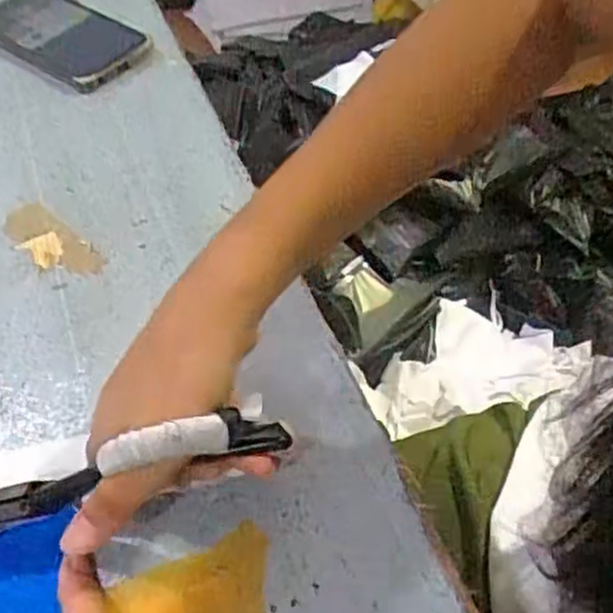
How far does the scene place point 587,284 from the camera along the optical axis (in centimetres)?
120.2

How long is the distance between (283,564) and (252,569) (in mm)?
14

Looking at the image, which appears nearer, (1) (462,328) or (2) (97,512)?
(2) (97,512)

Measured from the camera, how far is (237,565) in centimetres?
33.9

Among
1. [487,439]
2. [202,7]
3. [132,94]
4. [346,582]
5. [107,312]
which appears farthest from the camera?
[202,7]

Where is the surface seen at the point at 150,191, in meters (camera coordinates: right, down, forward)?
(-0.111, -0.082, 0.518)

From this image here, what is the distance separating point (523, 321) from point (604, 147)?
14.09 inches

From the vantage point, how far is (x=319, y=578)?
333mm

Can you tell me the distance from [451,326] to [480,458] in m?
0.596

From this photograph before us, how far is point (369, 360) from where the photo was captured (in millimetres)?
1040

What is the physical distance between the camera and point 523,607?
45.3 cm

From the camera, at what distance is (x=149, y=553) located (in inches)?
13.55

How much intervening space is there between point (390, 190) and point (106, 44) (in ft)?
1.339

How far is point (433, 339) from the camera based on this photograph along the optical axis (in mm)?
1085

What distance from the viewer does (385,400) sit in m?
1.030

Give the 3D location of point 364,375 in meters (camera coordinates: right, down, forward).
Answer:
(0.083, 0.097, 1.043)

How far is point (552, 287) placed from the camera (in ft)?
3.856

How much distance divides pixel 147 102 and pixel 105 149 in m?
0.069

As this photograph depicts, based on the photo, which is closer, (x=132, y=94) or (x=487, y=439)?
(x=487, y=439)

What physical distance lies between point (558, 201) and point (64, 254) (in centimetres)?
91.7

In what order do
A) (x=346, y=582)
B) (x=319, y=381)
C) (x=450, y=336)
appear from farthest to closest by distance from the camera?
(x=450, y=336), (x=319, y=381), (x=346, y=582)

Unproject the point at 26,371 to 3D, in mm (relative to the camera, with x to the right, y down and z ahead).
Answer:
(-158, 36, 416)
